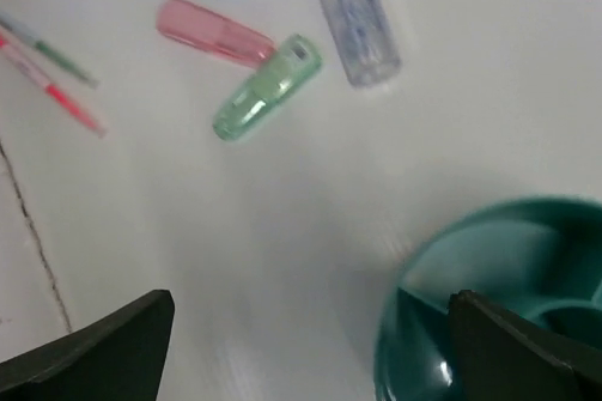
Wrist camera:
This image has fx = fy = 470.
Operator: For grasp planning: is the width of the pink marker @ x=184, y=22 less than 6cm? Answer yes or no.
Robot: yes
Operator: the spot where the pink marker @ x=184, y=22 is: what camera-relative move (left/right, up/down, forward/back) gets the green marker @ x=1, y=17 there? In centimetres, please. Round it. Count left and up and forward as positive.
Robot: -14, -2, -2
